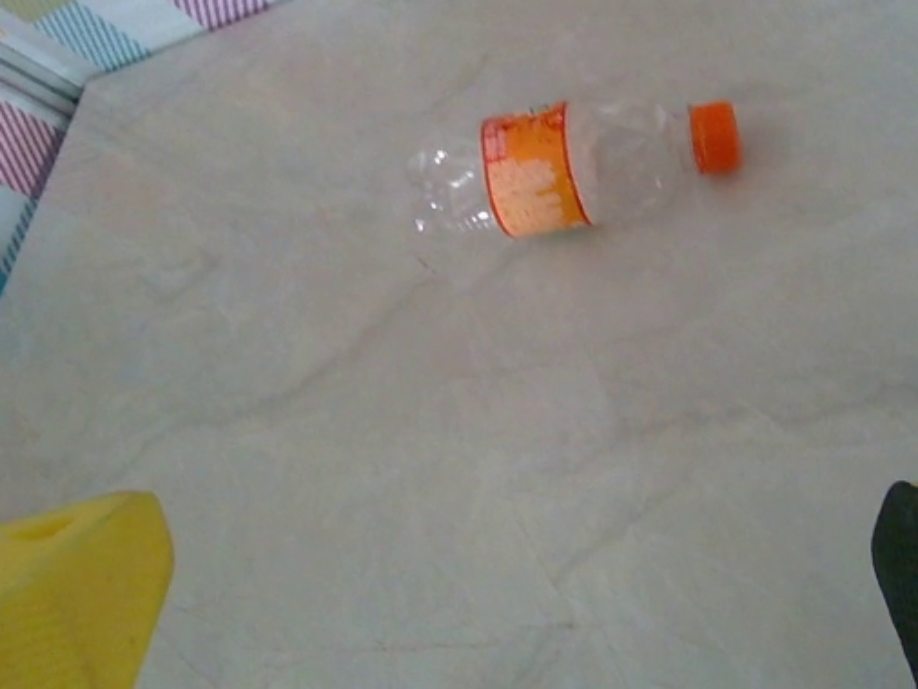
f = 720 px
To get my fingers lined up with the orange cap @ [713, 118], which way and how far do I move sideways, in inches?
Right 3.3 inches
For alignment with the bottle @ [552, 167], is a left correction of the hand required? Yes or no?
No
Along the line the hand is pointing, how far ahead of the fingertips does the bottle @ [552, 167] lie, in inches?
Approximately 9.2 inches
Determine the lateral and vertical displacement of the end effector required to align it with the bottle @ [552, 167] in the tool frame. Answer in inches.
Right 0.6 inches / down 1.3 inches
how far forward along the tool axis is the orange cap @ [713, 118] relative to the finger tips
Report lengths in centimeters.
Approximately 23.1 centimeters
